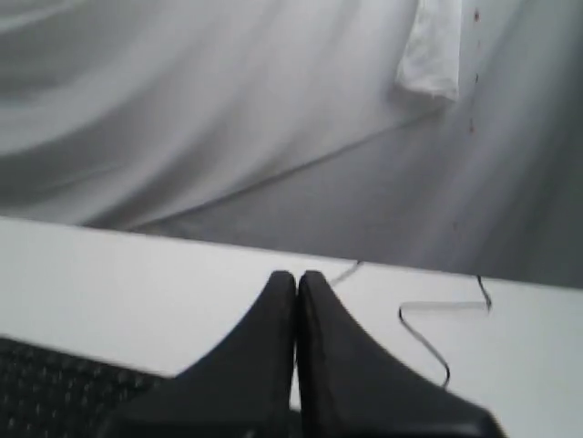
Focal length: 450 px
Say whether the keyboard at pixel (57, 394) is less than 70 centimetres from the pincer tips. Return a boolean. Answer: True
